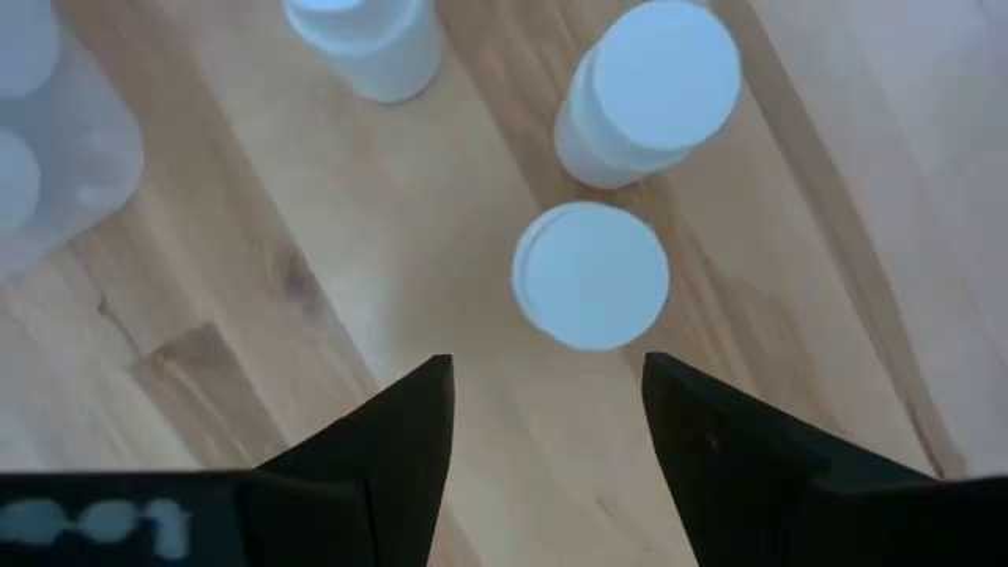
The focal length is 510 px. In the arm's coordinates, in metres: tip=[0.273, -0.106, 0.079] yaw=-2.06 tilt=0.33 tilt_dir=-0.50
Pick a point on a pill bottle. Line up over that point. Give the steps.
Pill bottle: pixel (591, 274)
Going straight down, the gripper lands at: (534, 334)
Gap right in the picture ≈ 0.010 m
Gap up in the picture ≈ 0.022 m
Picture right, in the arm's axes = (cos(yaw), sin(yaw)) = (cos(-2.06), sin(-2.06)) = (-0.470, -0.883)
Picture up, in the arm's axes = (-sin(yaw), cos(yaw)) = (0.883, -0.470)
Move = gap right * picture right + gap up * picture up = 0.010 * (-0.470, -0.883) + 0.022 * (0.883, -0.470) = (0.015, -0.019) m
New position = tip + move = (0.273, -0.106) + (0.015, -0.019) = (0.288, -0.125) m
Distance to move = sqrt(0.015^2 + (-0.019)^2) = 0.024 m
Lined up before the move (within 0.02 m)? 0.024 >= 0.02, so no
